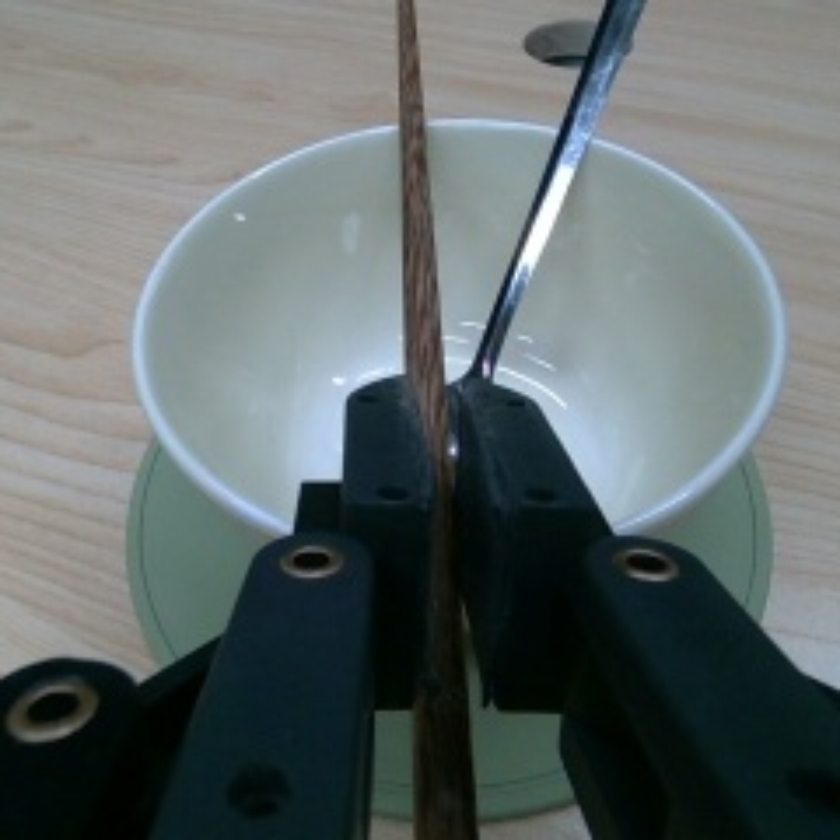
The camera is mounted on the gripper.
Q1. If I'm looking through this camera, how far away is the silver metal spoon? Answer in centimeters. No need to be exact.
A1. 17

